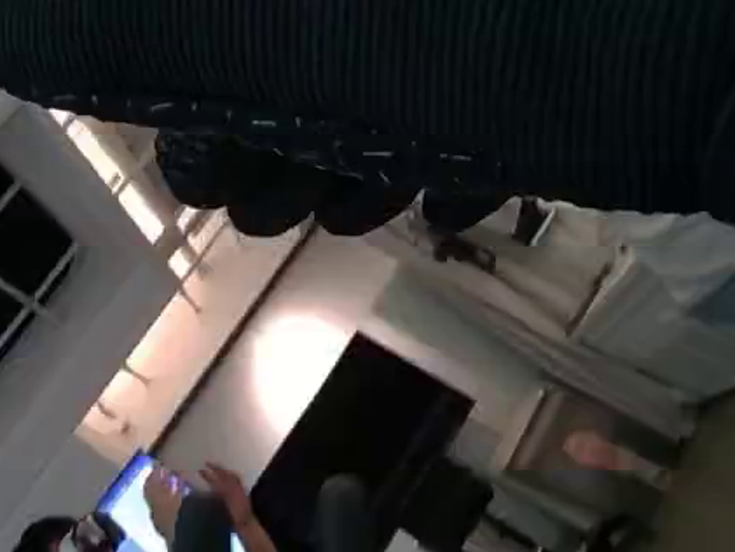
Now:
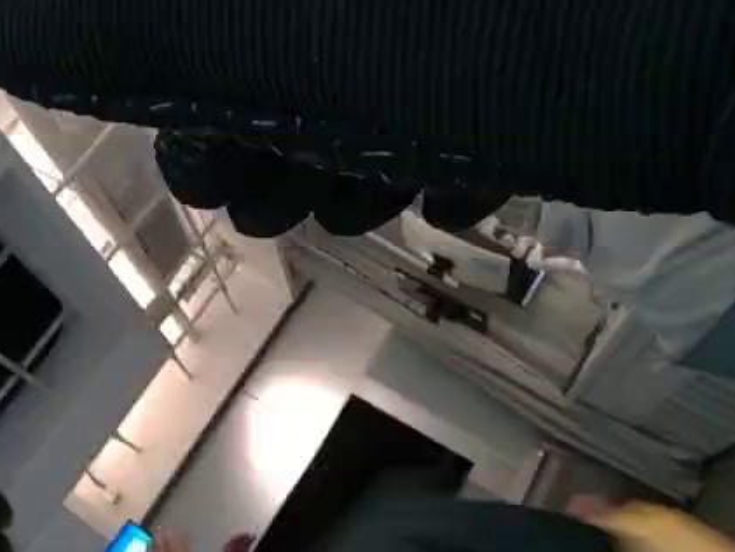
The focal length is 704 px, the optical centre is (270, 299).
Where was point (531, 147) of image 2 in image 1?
on the gripper
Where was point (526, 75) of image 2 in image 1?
on the gripper
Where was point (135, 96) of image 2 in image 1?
on the gripper
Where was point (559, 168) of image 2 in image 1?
on the gripper
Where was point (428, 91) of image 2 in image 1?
on the gripper
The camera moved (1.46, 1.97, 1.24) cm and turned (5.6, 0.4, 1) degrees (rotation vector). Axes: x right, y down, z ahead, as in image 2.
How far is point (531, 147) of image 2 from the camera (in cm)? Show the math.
Same point in image 1: it moves with the camera, so can't triangulate
Depth by eye ≈ 6.5 cm
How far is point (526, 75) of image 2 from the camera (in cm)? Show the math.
Same point in image 1: it moves with the camera, so can't triangulate
Depth by eye ≈ 6.2 cm
